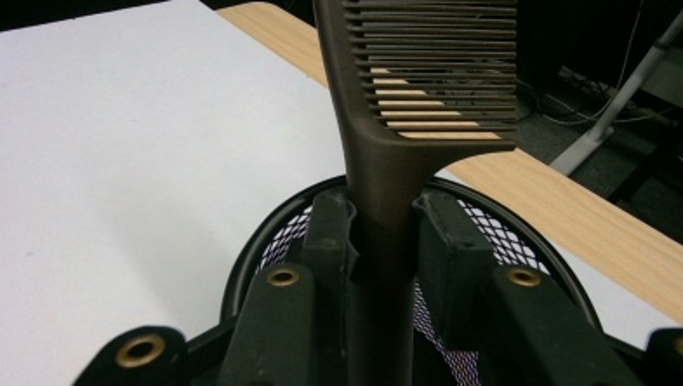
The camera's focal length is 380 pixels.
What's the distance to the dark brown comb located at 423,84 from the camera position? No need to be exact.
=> 4 in
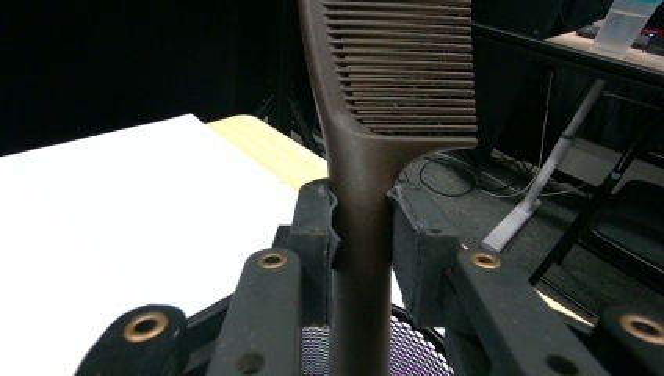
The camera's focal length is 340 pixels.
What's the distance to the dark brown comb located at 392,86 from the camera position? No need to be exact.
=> 4 in
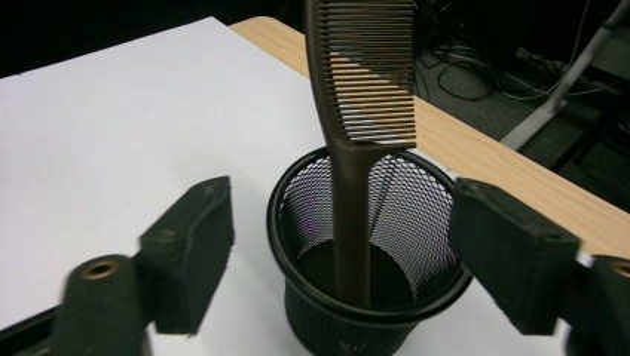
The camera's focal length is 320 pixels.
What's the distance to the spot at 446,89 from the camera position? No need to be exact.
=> 61 in
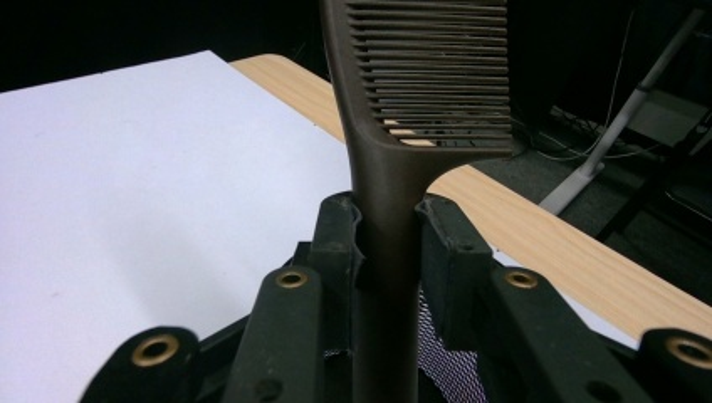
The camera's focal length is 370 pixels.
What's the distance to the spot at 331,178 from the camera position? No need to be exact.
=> 12 in
